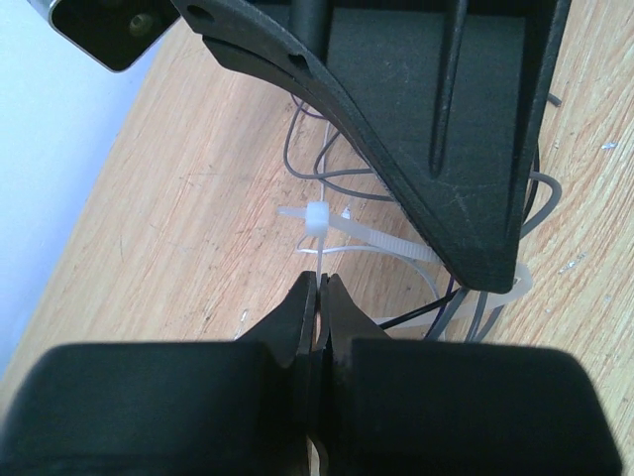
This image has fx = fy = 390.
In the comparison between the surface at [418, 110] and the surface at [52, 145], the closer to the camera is the surface at [418, 110].
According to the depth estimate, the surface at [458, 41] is 9.6cm from the camera.
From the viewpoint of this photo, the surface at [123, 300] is 40.1cm away.
